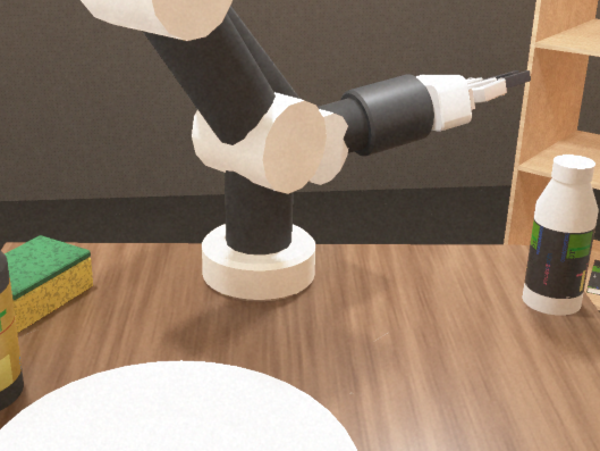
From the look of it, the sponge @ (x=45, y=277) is 66.5 cm from the camera.
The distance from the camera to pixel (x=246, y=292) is 70.1 cm.
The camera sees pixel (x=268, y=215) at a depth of 69.6 cm.
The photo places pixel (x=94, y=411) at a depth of 55.0 cm.
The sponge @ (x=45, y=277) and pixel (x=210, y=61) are 22.1 cm apart.
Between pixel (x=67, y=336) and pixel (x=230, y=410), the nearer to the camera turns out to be pixel (x=230, y=410).
